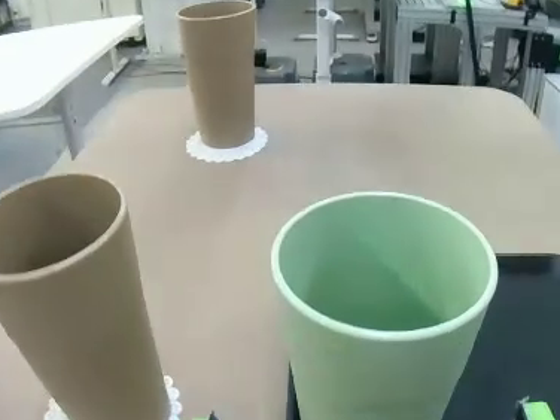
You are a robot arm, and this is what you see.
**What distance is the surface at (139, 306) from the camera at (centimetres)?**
26.5

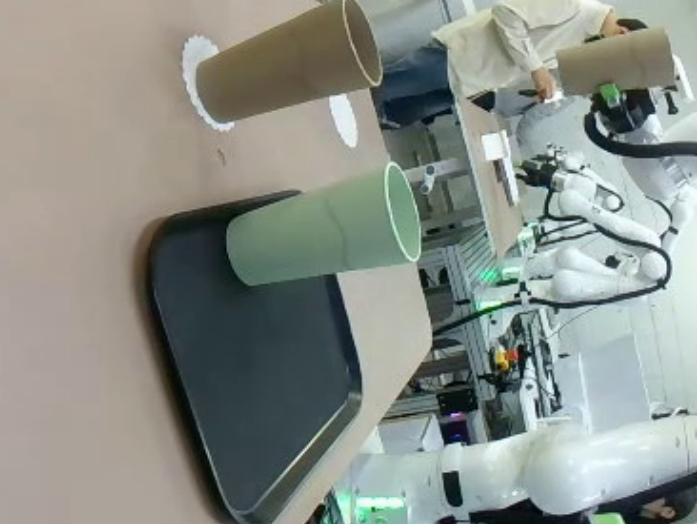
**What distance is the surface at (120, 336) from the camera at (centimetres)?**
45.4

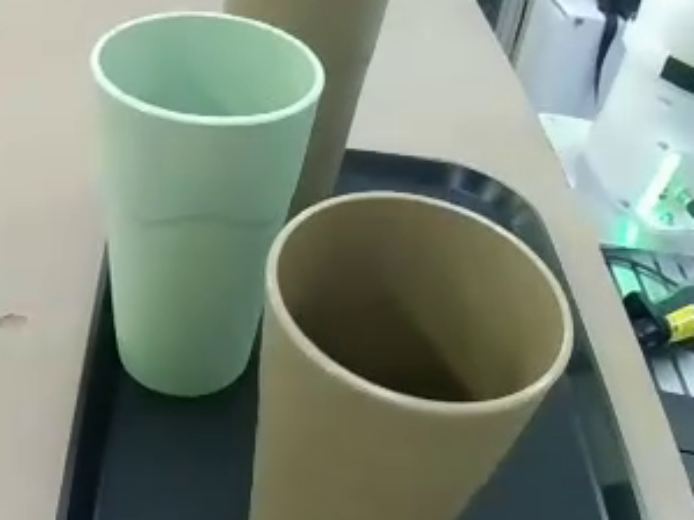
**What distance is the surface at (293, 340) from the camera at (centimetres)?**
20.6

